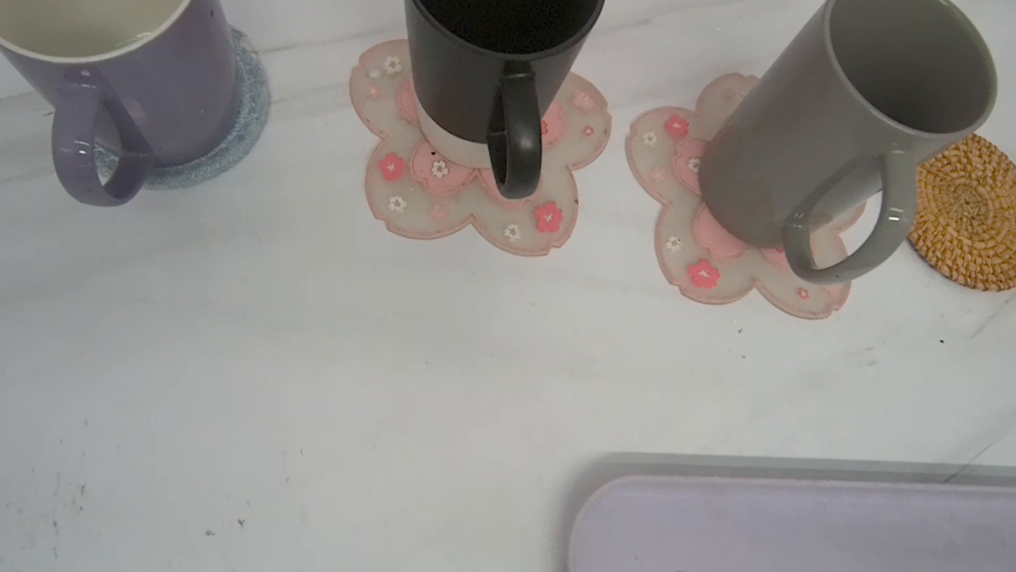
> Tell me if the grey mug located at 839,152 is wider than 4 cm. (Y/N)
Y
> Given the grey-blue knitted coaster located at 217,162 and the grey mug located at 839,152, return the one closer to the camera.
the grey mug
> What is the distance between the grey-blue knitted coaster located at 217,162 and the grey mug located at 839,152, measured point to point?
30.2 cm
